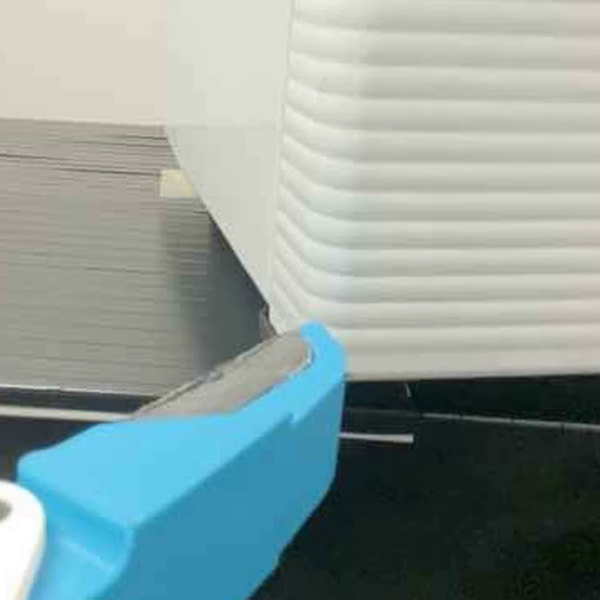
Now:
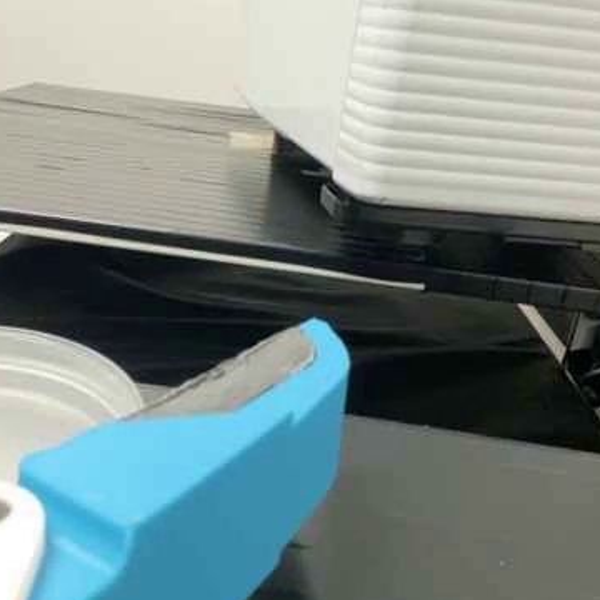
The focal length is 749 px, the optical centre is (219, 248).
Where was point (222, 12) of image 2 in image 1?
[149, 13]
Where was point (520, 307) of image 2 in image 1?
hidden
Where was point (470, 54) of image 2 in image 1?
[469, 157]
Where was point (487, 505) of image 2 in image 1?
out of view
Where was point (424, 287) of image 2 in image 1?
[413, 439]
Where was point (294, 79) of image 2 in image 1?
[216, 144]
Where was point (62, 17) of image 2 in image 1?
out of view
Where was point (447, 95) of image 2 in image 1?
[436, 221]
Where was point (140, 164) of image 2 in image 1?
[38, 244]
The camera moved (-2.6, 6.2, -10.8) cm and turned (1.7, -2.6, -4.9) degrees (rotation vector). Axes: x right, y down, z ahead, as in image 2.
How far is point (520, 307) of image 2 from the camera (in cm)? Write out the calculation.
Same point in image 1: hidden, so can't triangulate
Depth ≈ 79.7 cm
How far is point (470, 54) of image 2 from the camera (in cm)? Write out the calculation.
Same point in image 1: (469, 157)
Lens distortion: small
Corrected for the turn = (469, 157) rotated by (-1.7, 2.6, 4.9) degrees = (513, 202)
Parallax in y = 202 − 54 = 148 px
Pixels from centre = 202 − 248 = -46 px
Depth = (focal length × move down − pixels from centre × move ahead) / parallax = (749 × 6.2 − (-46) × (-10.8)) / 148 = (4643.8 − 496.8) / 148 = 4147 / 148 = 28.0 cm
